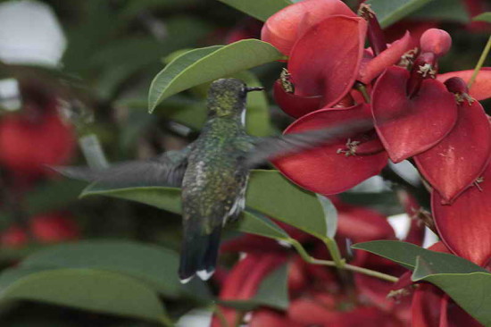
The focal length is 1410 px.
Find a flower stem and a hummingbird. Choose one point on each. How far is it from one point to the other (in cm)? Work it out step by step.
Flower stem: at (334, 264), depth ≈ 58.7 cm
Hummingbird: at (210, 172), depth ≈ 61.9 cm
Difference across the image ≈ 6.5 cm
Depth difference = 61.9 - 58.7 = 3.2 cm
Total distance = sqrt(difference across the image^2 + depth difference^2) = sqrt(6.5^2 + 3.2^2) = 7.2 cm
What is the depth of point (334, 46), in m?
0.52
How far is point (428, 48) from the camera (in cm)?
52.4
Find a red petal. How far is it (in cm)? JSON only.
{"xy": [328, 157], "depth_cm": 53.0}
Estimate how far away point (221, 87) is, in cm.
60.8
